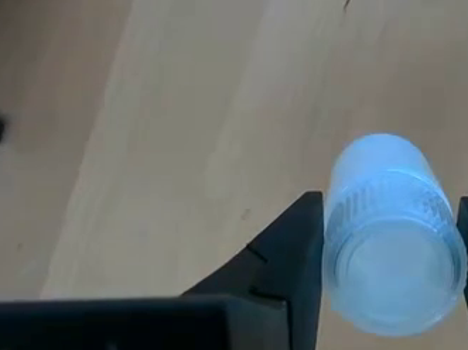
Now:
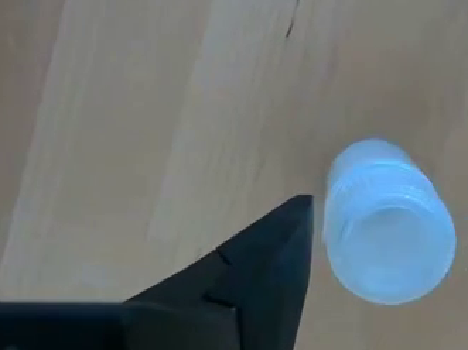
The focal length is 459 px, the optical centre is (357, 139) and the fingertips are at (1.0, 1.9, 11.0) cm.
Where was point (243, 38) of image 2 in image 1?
[302, 10]
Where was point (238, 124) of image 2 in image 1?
[287, 97]
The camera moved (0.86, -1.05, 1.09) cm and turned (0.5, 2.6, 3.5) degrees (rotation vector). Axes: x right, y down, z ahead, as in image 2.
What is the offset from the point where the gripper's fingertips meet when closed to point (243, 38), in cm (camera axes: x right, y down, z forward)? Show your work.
Same point in image 1: (302, 10)
Lens distortion: small
Corrected for the turn = (302, 10) rotated by (-0.5, -2.6, -3.5) degrees = (273, 18)
Disparity in x = 273 - 243 = 30 px
Pixels from centre = 273 - 357 = -84 px
Depth = (focal length · move right - pixels from centre · move ahead) / disparity = (459 · 0.86 - (-84) · 1.09) / 30 = (394.74 - (-91.56)) / 30 = 486.3 / 30 = 16.2 cm
Right of the camera = (x - centre x) · depth / focal length = (243 - 357) · 16.2 / 459 = -4.0 cm
Down from the camera = (y - centre y) · depth / focal length = (38 - 139) · 16.2 / 459 = -3.6 cm
From the fingertips = (right, down, depth) - fingertips = (-4.0, -3.6, 16.2) - (1.0, 1.9, 11.0) = (-5.0, -5.5, 5.2) cm
Between the fingers? no
